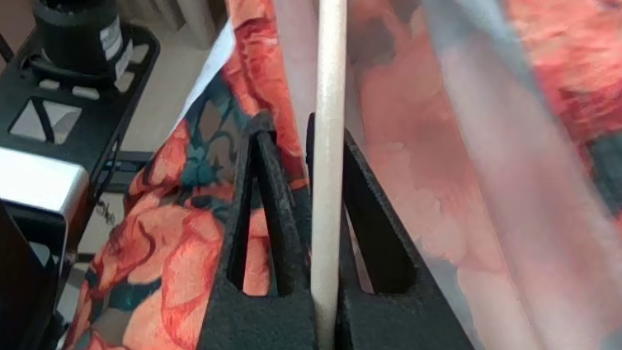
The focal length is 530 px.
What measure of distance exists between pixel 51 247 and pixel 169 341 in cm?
19.2

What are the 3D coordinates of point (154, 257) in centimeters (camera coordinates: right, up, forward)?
(-12.2, -6.4, 40.7)

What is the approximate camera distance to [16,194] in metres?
0.474

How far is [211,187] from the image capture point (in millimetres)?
427

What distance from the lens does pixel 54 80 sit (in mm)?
574

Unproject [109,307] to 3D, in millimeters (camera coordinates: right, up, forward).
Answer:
(-152, -99, 390)

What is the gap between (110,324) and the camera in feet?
1.251

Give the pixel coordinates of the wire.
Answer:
[329, 100]

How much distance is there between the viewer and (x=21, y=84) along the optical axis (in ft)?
1.842

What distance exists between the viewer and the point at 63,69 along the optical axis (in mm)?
569

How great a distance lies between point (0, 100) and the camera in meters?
0.542

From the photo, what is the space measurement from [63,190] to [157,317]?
0.628 ft

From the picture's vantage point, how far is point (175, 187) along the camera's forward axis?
0.449 metres
